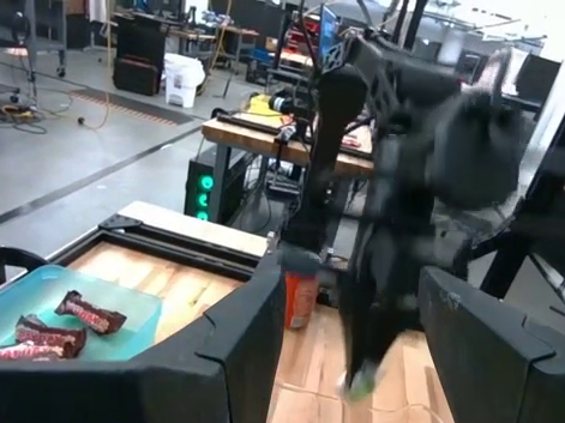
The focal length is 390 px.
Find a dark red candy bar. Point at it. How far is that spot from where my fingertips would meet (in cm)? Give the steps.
Where the fingertips would meet: pixel (357, 286), depth ≈ 11.0 cm
Dark red candy bar: pixel (101, 319), depth ≈ 54.2 cm
Ahead = object depth − fingertip depth = 54.2 − 11.0 = 43.2 cm
Right of the fingertips ≈ -32.0 cm
Down from the fingertips ≈ 12.2 cm
Total distance = √(ahead² + right² + down²) = √(43.2² + (-32.0)² + 12.2²) = 55.1 cm
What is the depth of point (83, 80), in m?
5.057
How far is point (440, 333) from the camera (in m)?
0.091
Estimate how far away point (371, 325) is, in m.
0.297
